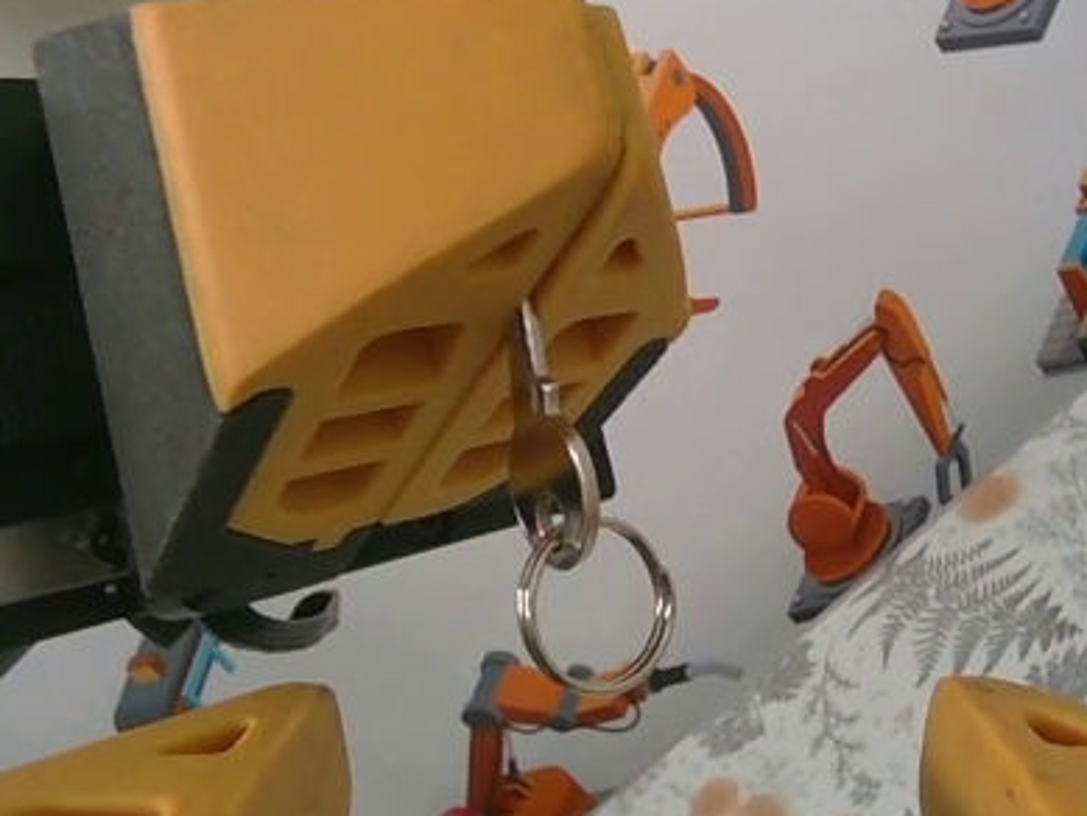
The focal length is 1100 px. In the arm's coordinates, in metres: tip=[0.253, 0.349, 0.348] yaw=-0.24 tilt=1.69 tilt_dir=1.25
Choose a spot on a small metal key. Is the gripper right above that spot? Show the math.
Small metal key: at (543, 417)
Going straight down, the gripper lands at: (635, 737)
Gap right in the image ≈ 0.007 m (as if seen from straight overhead; perspective puts the point's pixel left of the landing spot)
Gap up in the image ≈ 0.014 m
Image right, in the arm's axes = (cos(yaw), sin(yaw)) = (cos(-0.24), sin(-0.24)) = (0.971, -0.238)
Image up, in the arm's axes = (-sin(yaw), cos(yaw)) = (0.238, 0.971)
Move = gap right × image right + gap up × image up = 0.007 × (0.971, -0.238) + 0.014 × (0.238, 0.971) = (0.010, 0.012) m
Goal = tip + move = (0.253, 0.349) + (0.010, 0.012) = (0.263, 0.361) m
Length of the move = √(0.010² + 0.012²) = 0.016 m
Lined up (within 0.02 m)? 0.016 < 0.02, so yes
